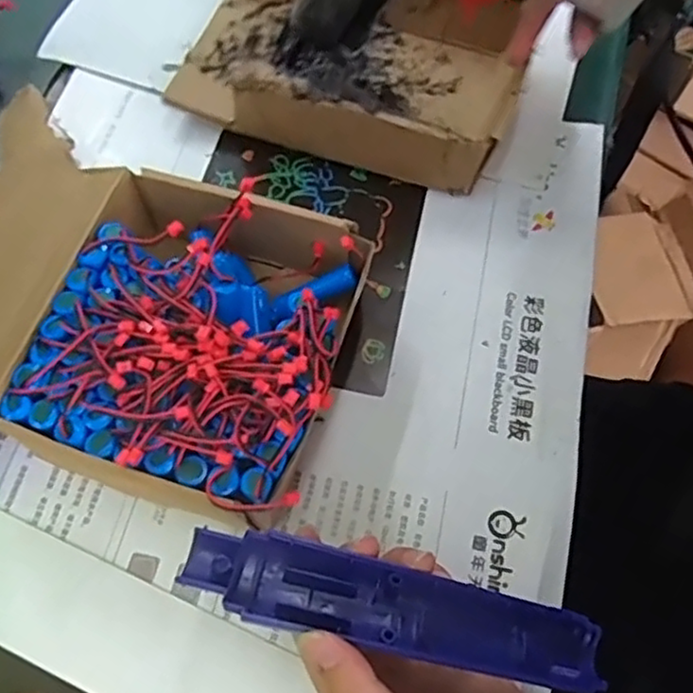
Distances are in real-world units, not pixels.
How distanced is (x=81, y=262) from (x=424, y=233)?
8.06 inches

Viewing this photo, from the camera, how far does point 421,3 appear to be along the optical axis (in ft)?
1.631

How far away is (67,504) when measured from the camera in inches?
13.80

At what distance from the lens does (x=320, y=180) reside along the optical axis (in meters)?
0.457

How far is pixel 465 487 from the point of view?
359 mm

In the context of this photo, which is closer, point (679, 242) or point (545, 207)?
point (545, 207)

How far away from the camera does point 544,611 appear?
0.279 metres

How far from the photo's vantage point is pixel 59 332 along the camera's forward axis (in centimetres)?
33.6

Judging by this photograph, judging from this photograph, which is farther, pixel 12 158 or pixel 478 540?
pixel 12 158

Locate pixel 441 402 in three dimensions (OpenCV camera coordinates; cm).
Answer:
(5.3, 3.1, 38.0)

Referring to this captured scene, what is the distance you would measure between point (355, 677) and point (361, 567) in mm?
46

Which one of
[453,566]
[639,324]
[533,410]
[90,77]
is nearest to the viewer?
[453,566]

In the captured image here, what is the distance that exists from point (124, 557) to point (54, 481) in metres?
0.057

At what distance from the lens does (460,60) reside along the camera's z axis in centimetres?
50.0

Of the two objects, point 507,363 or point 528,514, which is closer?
point 528,514

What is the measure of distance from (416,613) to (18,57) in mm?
477

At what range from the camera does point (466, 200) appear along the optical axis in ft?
1.464

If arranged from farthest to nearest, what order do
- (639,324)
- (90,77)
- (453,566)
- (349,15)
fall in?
(639,324), (90,77), (349,15), (453,566)

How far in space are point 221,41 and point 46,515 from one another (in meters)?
0.338

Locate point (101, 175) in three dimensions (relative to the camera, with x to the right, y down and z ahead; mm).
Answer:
(-138, -96, 392)

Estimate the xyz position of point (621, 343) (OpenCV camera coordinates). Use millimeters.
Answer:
(324, -2, 814)

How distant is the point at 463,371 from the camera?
388 mm

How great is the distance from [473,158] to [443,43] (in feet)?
0.459
